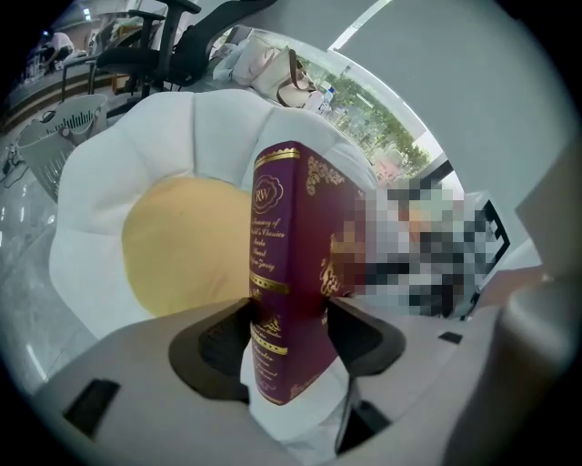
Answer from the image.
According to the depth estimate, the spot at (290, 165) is 7.4 centimetres from the camera.
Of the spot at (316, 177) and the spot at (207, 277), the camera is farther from the spot at (207, 277).
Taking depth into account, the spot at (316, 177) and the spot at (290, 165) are 2.2 centimetres apart.
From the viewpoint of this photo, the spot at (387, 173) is 48.6 centimetres away.
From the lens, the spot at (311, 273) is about 8.8 centimetres away.
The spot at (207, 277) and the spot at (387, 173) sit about 69.7 centimetres from each other.
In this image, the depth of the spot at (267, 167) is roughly 7.9 centimetres.
